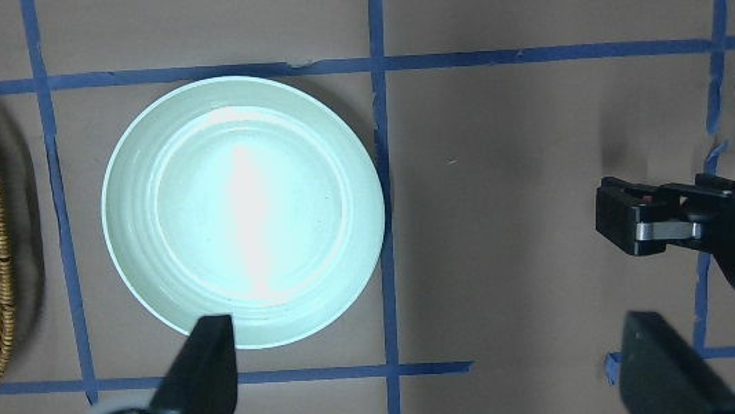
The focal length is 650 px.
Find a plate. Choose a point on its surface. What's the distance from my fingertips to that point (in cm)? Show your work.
Where the fingertips would meet: at (427, 331), depth ≈ 15.9 cm
Plate: at (242, 204), depth ≈ 46.9 cm
Ahead = object depth − fingertip depth = 46.9 − 15.9 = 31.0 cm
Right of the fingertips ≈ -11.2 cm
Down from the fingertips ≈ -1.6 cm
Straight-line distance = √(ahead² + right² + down²) = √(31.0² + (-11.2)² + (-1.6)²) = 33.0 cm
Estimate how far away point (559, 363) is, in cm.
50.5
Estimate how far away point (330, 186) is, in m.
0.464
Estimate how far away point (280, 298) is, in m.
0.482
